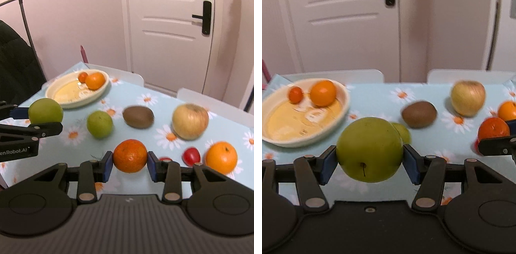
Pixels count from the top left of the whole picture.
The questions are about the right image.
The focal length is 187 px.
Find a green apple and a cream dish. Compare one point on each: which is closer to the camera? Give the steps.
Green apple: at (369, 149), depth ≈ 12.4 cm
Cream dish: at (332, 126), depth ≈ 28.7 cm
Depths: 12.4 < 28.7
Closer to the camera: green apple
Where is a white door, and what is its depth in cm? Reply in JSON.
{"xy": [342, 4], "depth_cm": 107.2}
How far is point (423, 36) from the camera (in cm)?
116.2
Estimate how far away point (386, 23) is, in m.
1.132
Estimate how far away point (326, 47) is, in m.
1.265
